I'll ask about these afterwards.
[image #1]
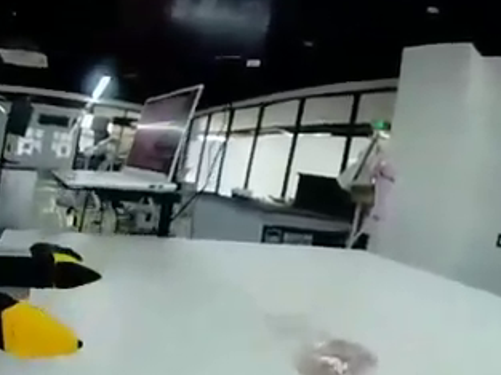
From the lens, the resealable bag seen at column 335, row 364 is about 0.28 m away.
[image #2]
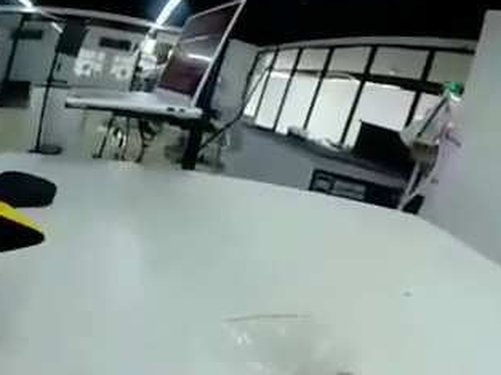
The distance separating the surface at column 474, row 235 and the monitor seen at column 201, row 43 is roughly 2.59 m.
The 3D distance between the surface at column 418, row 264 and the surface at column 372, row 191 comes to 2.23 m.
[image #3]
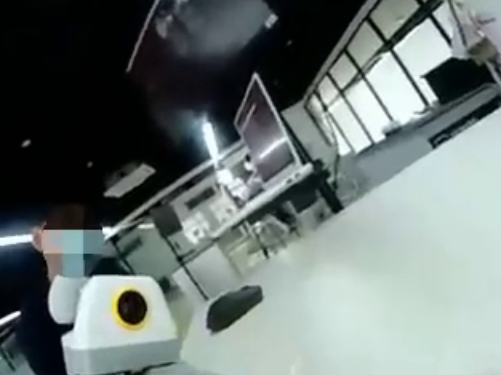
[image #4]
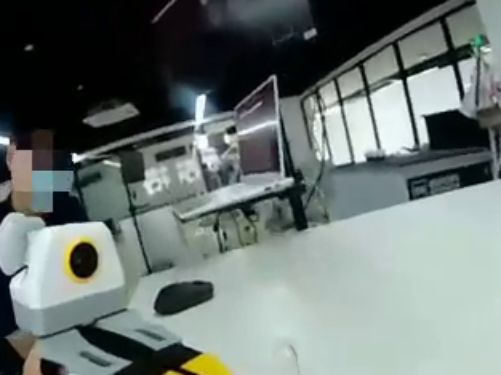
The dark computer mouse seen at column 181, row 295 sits 0.50 m from the camera.
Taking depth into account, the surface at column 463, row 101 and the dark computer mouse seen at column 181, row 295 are 2.86 m apart.
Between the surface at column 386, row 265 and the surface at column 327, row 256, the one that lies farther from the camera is the surface at column 327, row 256.
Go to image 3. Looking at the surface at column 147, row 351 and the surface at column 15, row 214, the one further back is the surface at column 15, row 214.
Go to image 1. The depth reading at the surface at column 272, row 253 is 0.91 m.
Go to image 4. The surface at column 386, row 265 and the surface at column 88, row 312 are 0.42 m apart.
